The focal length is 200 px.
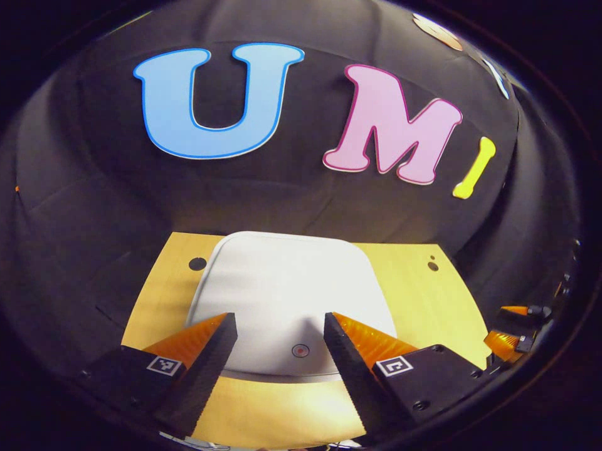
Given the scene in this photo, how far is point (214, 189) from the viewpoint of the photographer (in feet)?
1.495

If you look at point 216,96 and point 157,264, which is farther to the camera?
point 157,264

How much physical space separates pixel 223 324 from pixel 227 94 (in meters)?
0.405

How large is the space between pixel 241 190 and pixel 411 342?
0.682 metres

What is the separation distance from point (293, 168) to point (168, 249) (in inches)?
19.28

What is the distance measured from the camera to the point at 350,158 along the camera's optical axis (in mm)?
436

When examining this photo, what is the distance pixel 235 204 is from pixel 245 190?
0.194 ft

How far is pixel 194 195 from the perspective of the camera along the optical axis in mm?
457

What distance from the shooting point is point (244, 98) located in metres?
0.295

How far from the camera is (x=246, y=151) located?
0.386 meters

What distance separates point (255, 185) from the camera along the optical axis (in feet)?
1.524

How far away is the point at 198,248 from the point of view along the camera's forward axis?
576 mm

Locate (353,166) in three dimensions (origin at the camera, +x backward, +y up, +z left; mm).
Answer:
(-454, 160, -128)

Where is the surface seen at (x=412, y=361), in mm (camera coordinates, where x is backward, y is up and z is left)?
(-60, -69, -53)

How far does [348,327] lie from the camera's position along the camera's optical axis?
4.77 inches

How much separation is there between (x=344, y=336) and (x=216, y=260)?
0.181m

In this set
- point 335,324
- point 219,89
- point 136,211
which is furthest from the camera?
point 136,211

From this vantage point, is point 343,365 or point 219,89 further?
point 219,89

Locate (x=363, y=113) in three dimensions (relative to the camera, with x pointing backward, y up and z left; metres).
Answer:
(-0.348, 0.266, -0.138)

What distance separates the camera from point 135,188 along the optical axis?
0.392 meters

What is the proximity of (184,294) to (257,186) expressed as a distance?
1.250 feet

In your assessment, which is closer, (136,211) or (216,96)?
(216,96)

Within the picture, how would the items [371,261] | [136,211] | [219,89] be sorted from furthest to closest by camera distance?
[371,261]
[136,211]
[219,89]
